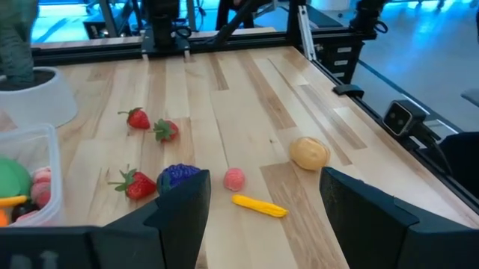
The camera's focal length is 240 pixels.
Jaw opening for the pink ball at [233, 175]?

The pink ball at [233, 175]: about 1 inch.

The pink ball at [233, 175] and the small dark ball at [25, 208]: distance?

~9 inches

Tell me the distance from the viewpoint to the small dark ball at [25, 208].

The camera is 10 inches from the small dark ball at [25, 208].

